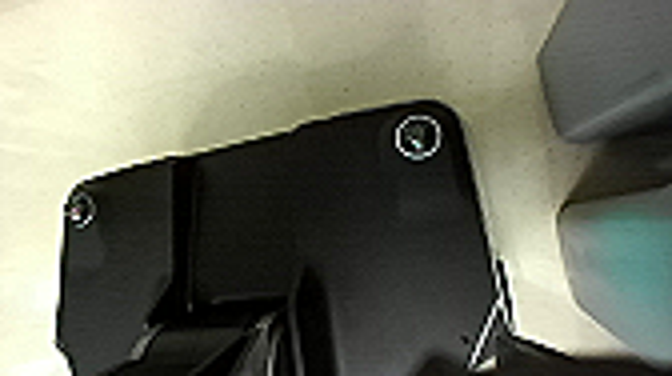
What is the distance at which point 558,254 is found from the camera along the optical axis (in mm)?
626

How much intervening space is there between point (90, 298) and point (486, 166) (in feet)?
2.29

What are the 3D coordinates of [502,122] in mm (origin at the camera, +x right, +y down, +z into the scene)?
(311, -123, 674)

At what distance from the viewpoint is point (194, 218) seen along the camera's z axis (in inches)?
21.99

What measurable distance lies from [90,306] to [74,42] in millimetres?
825

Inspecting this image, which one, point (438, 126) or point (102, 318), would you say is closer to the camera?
point (438, 126)

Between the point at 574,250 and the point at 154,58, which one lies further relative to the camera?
the point at 154,58

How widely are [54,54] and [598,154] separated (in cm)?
135.8

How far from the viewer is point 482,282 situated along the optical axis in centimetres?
39.6

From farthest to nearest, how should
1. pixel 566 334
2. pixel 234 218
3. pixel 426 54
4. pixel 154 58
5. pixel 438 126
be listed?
pixel 154 58 > pixel 426 54 > pixel 566 334 > pixel 234 218 > pixel 438 126

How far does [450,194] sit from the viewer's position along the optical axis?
0.42 m

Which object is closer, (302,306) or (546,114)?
(302,306)

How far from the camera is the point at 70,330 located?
559 millimetres

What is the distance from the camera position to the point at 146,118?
91.8cm

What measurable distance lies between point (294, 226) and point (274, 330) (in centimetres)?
12.6

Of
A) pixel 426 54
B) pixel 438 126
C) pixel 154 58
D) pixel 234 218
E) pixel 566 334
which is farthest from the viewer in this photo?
pixel 154 58

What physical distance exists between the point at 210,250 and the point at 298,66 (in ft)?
1.54

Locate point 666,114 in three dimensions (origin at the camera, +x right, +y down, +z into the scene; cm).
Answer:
(39.7, -8.9, 43.3)

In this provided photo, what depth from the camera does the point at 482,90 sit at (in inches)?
27.27

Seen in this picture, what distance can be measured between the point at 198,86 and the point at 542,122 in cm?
75.5

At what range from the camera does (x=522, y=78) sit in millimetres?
673

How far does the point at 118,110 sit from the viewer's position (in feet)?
3.10

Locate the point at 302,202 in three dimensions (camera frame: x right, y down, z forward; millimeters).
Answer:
(-42, 18, 463)
